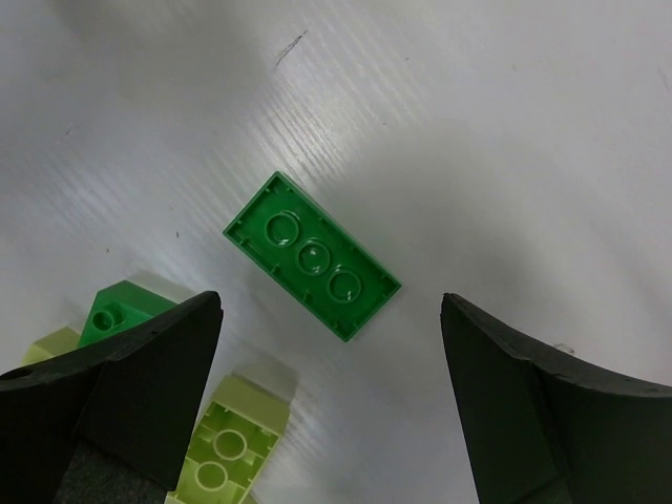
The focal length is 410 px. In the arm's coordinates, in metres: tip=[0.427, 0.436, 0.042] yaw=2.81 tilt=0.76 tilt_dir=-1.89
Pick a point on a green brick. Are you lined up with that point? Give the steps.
Green brick: at (286, 233)
Where the gripper would land if it went straight down: (330, 295)
Offset right in the image ≈ -0.018 m
Offset up in the image ≈ 0.024 m
Image right, in the arm's axes = (cos(yaw), sin(yaw)) = (cos(2.81), sin(2.81)) = (-0.946, 0.326)
Image up, in the arm's axes = (-sin(yaw), cos(yaw)) = (-0.326, -0.946)
Move = offset right × image right + offset up × image up = -0.018 × (-0.946, 0.326) + 0.024 × (-0.326, -0.946) = (0.009, -0.029) m
New position = tip + move = (0.427, 0.436) + (0.009, -0.029) = (0.436, 0.407) m
Distance to move = √(0.009² + (-0.029)²) = 0.030 m
Lined up (within 0.02 m)? 0.030 ≥ 0.02, so no
